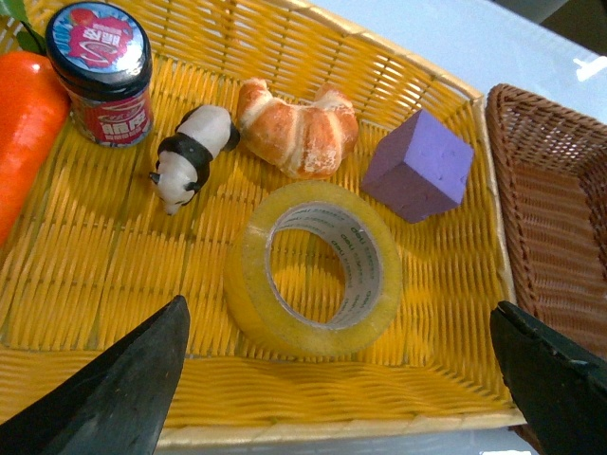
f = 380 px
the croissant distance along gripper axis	18.6cm
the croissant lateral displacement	1.1cm left
